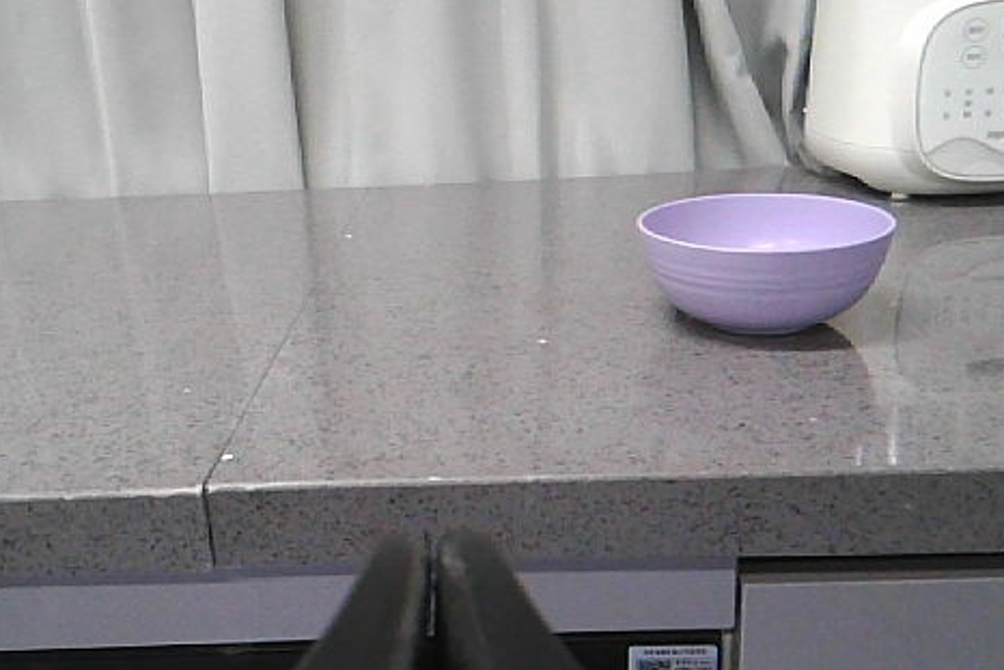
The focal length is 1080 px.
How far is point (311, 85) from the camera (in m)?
1.045
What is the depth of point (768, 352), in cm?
56.9
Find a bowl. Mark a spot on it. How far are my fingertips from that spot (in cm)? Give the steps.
Where the fingertips would meet: pixel (438, 614), depth: about 12.0 cm
Bowl: pixel (750, 261), depth: about 53.9 cm
Ahead = object depth - fingertip depth = 53.9 - 12.0 = 41.9 cm
Right of the fingertips: about 15.6 cm
Down from the fingertips: about -7.2 cm
Straight-line distance = sqrt(ahead^2 + right^2 + down^2) = sqrt(41.9^2 + 15.6^2 + (-7.2)^2) = 45.3 cm
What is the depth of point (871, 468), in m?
0.441
